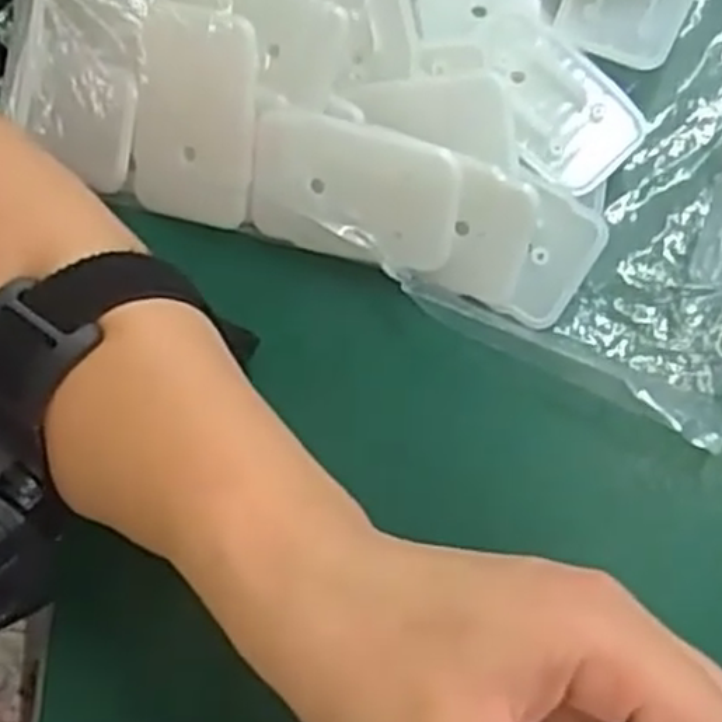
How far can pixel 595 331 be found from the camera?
1.076 ft

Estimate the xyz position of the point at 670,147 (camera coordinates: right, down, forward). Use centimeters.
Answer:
(11.0, -7.6, 34.7)

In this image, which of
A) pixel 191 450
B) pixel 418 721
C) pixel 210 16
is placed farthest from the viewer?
pixel 210 16

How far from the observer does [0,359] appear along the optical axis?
27.3cm

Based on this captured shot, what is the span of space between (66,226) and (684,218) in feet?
0.65

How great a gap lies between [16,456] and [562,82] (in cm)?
21.1

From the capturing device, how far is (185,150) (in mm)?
340

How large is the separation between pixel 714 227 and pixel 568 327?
0.201 ft

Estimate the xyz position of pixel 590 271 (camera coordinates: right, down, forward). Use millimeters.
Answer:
(77, -30, 329)

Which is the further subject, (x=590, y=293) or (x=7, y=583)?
(x=590, y=293)

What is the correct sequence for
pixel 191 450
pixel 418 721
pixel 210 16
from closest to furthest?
pixel 418 721
pixel 191 450
pixel 210 16

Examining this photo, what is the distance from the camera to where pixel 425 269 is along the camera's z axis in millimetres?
330

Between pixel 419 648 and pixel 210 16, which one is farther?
pixel 210 16

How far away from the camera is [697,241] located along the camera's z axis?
0.33m

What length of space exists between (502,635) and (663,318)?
6.25 inches

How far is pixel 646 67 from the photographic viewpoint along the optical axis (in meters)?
0.35

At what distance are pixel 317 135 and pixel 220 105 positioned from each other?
0.112ft

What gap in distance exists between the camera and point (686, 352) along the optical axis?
0.32 meters

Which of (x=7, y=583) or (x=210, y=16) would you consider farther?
(x=210, y=16)

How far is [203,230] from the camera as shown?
35.0 centimetres

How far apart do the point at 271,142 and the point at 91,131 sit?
3.20 inches

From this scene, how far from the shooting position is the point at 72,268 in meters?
0.28

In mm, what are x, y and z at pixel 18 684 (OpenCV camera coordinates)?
(-115, 110, 353)
